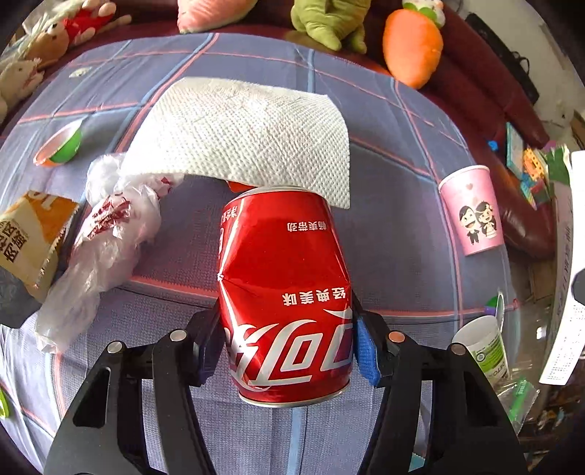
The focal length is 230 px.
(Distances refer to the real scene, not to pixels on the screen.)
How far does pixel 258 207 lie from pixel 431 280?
169 millimetres

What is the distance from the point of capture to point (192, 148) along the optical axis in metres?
0.105

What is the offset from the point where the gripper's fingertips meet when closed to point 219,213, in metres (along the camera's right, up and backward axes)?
(-0.043, 0.051, -0.012)

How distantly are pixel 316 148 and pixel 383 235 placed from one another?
0.090 meters

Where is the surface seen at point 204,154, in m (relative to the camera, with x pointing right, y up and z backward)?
(-0.042, 0.043, -0.106)

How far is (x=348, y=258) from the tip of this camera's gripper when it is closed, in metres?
0.054

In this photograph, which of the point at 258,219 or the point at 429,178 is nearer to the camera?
the point at 258,219

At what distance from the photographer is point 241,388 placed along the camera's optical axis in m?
0.080

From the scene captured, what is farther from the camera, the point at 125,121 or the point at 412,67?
the point at 412,67

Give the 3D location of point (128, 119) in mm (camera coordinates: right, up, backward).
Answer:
(-149, 112, -151)

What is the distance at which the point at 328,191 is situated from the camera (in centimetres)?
13.3

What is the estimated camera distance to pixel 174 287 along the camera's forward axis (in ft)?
0.388

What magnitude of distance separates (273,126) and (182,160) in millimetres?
58

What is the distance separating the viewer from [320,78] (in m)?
0.249

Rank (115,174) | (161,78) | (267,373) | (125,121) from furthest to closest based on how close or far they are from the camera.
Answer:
(161,78) > (125,121) > (115,174) > (267,373)

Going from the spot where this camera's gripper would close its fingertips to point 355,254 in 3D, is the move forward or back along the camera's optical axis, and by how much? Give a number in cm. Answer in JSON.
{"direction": "forward", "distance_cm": 2.7}

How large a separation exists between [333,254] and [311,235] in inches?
0.50

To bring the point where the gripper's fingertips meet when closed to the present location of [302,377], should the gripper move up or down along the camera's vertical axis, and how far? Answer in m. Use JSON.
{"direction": "down", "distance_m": 0.021}

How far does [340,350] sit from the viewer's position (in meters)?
0.084

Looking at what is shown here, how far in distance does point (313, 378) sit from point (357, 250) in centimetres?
10.3

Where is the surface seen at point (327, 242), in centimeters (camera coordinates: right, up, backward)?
(1.8, -0.2, -9.7)

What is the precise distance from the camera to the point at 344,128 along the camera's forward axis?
0.469 feet

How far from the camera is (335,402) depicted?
11.4 cm

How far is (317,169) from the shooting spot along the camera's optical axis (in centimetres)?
12.9

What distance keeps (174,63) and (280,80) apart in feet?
0.485

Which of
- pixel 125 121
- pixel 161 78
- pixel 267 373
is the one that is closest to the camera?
pixel 267 373

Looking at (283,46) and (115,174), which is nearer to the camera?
(115,174)
